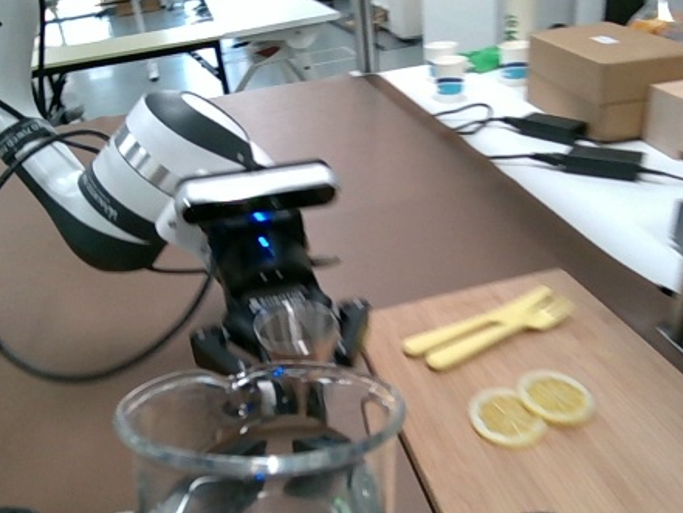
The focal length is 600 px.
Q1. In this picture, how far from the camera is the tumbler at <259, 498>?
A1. About 11.7 cm

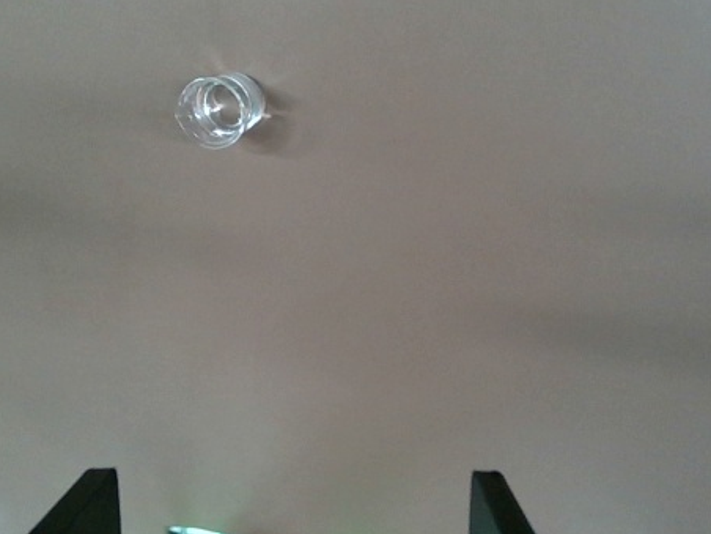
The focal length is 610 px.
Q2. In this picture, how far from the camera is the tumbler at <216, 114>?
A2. About 47.2 cm

